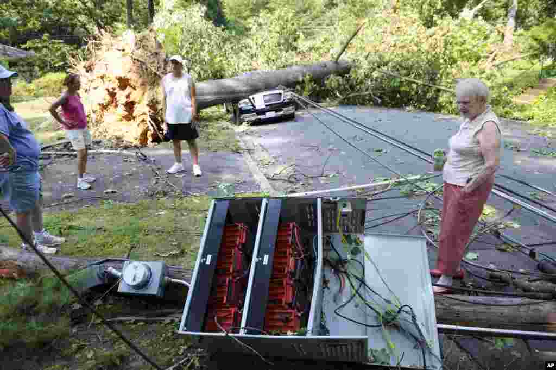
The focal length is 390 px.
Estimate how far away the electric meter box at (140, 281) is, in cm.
268.6
